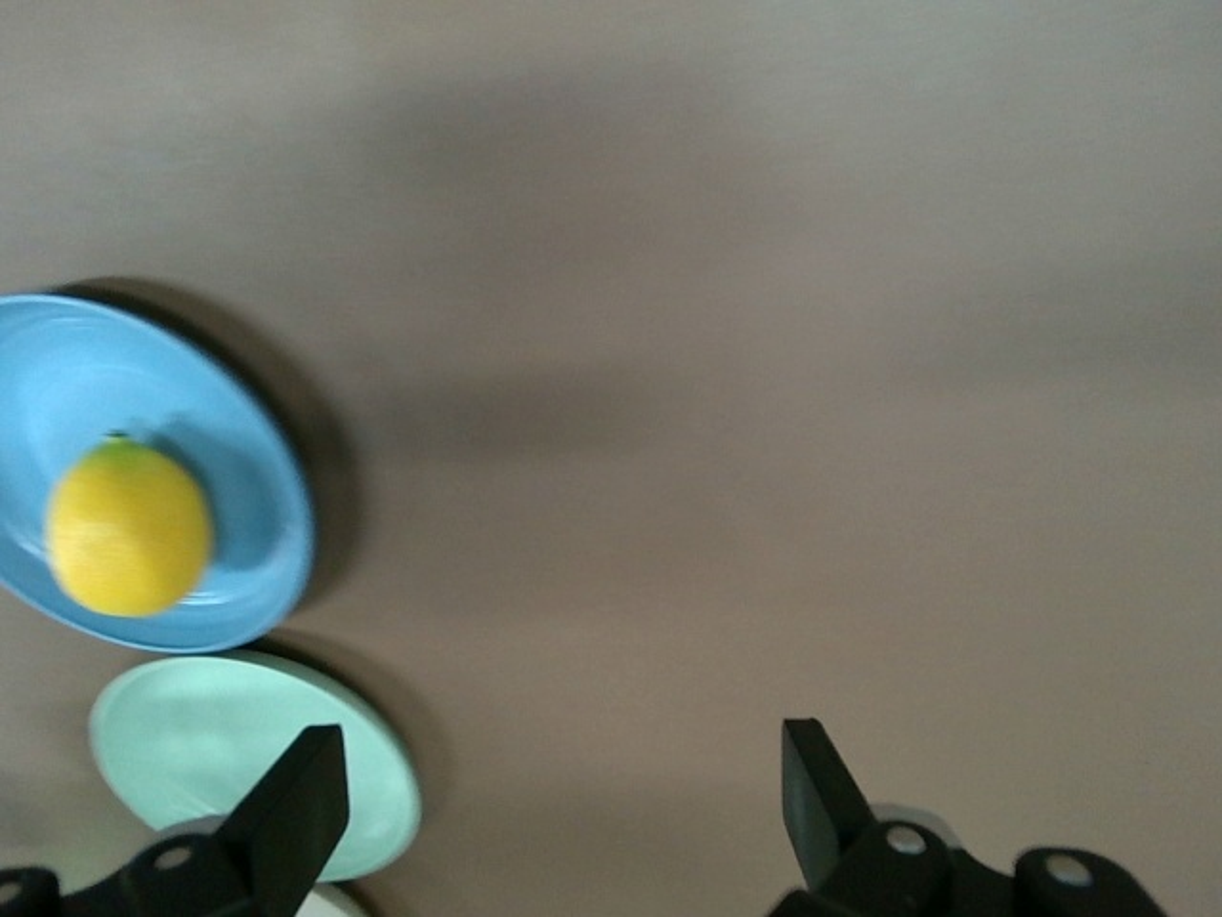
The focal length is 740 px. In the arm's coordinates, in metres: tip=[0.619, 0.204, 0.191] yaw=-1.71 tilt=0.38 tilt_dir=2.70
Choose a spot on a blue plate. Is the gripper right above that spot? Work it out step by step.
Blue plate: at (90, 371)
Where the gripper would land: (636, 400)
Error right in the picture ≈ -0.255 m
Error up in the picture ≈ 0.009 m
Picture right, in the arm's axes = (cos(yaw), sin(yaw)) = (cos(-1.71), sin(-1.71)) = (-0.139, -0.990)
Picture up, in the arm's axes = (-sin(yaw), cos(yaw)) = (0.990, -0.139)
Move = error right · picture right + error up · picture up = -0.255 · (-0.139, -0.990) + 0.009 · (0.990, -0.139) = (0.044, 0.251) m
Goal = tip + move = (0.619, 0.204) + (0.044, 0.251) = (0.663, 0.455) m
Distance to move = √(0.044² + 0.251²) = 0.255 m
Lined up (within 0.02 m)? 0.255 ≥ 0.02, so no
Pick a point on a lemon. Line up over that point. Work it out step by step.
Lemon: at (128, 524)
Where the gripper would land: (636, 400)
Error right in the picture ≈ -0.219 m
Error up in the picture ≈ -0.044 m
Picture right, in the arm's axes = (cos(yaw), sin(yaw)) = (cos(-1.71), sin(-1.71)) = (-0.139, -0.990)
Picture up, in the arm's axes = (-sin(yaw), cos(yaw)) = (0.990, -0.139)
Move = error right · picture right + error up · picture up = -0.219 · (-0.139, -0.990) + (-0.044) · (0.990, -0.139) = (-0.013, 0.223) m
Goal = tip + move = (0.619, 0.204) + (-0.013, 0.223) = (0.606, 0.427) m
Distance to move = √((-0.013)² + 0.223²) = 0.223 m
Already lined up (within 0.02 m)? 0.223 ≥ 0.02, so no
